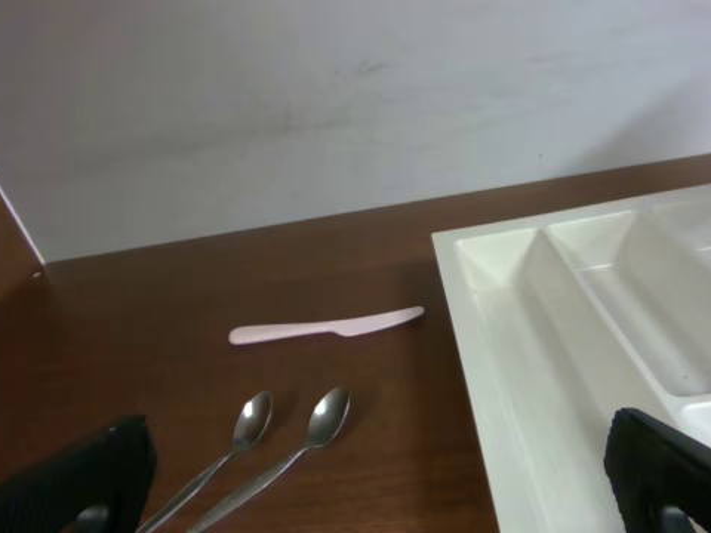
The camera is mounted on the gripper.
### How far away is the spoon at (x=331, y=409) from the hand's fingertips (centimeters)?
It measures 23.0 centimeters.

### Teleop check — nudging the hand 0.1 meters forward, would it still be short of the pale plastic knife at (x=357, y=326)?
yes

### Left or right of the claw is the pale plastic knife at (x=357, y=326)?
Left, no doubt.

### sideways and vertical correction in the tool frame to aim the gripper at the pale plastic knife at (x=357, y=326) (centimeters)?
It's 2.2 centimeters to the left and 15.3 centimeters down.

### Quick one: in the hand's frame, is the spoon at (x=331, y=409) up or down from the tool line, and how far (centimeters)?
The TCP, moving up or down in the tool frame to center on the spoon at (x=331, y=409), needs to go 15.0 centimeters down.

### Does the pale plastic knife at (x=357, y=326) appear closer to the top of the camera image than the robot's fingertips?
Yes.

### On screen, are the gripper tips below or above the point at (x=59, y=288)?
In the 2D image, the gripper tips are below the point at (x=59, y=288).

